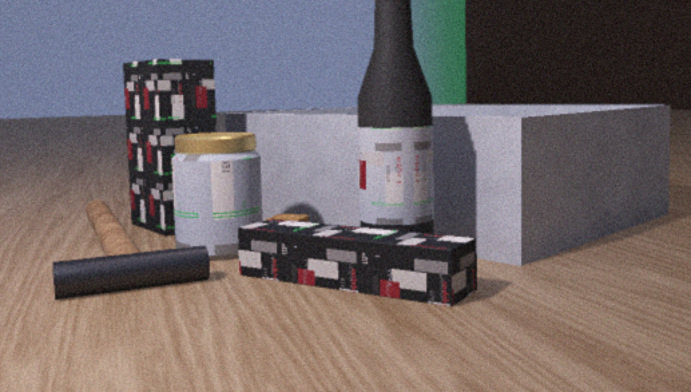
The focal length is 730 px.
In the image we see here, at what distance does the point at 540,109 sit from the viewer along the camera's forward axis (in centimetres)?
88.6

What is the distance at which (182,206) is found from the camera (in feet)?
2.084

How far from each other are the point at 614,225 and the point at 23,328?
0.523 meters

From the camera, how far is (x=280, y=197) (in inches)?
31.48

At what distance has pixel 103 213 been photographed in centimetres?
74.7

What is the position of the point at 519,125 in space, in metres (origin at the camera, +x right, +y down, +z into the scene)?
(0.138, -0.056, 0.574)

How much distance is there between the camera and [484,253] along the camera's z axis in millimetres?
614

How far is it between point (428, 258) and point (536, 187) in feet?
0.508

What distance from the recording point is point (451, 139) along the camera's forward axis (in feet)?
2.046

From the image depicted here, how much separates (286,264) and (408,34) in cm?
20.1

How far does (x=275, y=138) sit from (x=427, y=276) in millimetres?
347

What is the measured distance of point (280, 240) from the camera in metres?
0.557

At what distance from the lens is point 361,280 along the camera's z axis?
52.2cm

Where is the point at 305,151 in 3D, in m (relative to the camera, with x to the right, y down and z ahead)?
(-0.042, -0.046, 0.761)

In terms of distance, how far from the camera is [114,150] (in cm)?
189.0

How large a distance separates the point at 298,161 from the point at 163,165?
138mm

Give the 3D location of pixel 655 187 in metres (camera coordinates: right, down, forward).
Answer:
(0.329, -0.008, 0.767)
